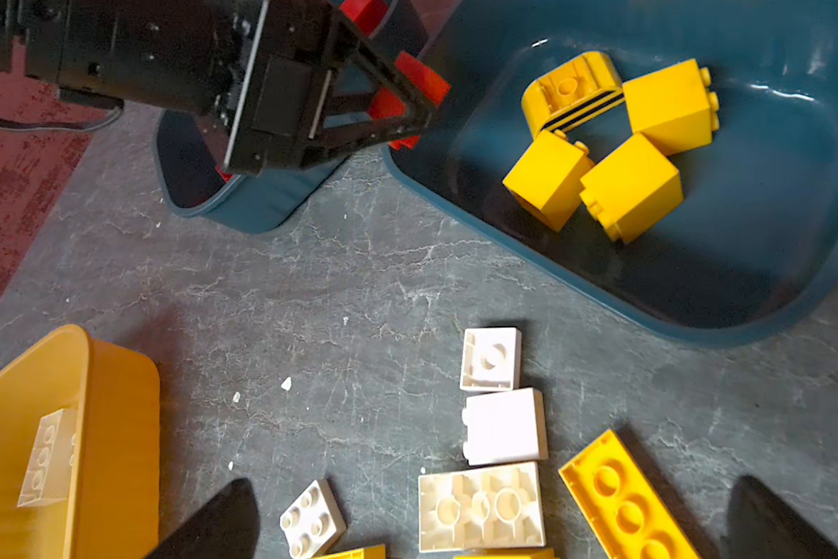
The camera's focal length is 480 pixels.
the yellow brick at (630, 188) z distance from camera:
24 cm
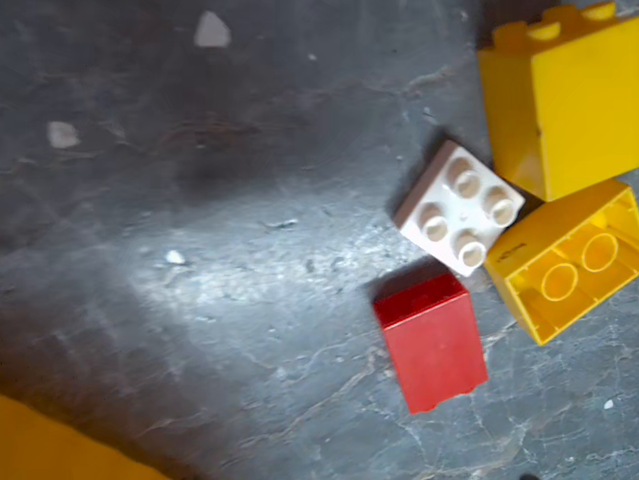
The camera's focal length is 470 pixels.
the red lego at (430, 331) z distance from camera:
16 cm
